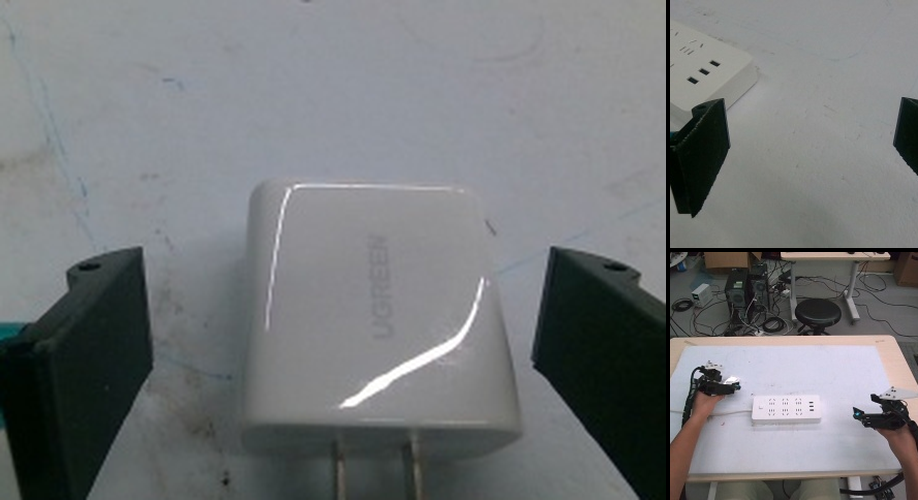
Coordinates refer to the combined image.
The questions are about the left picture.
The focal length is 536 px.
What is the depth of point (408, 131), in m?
0.15
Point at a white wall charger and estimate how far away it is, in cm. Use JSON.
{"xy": [376, 324], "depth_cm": 8.7}
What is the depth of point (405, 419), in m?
0.08
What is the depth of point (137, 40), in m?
0.16
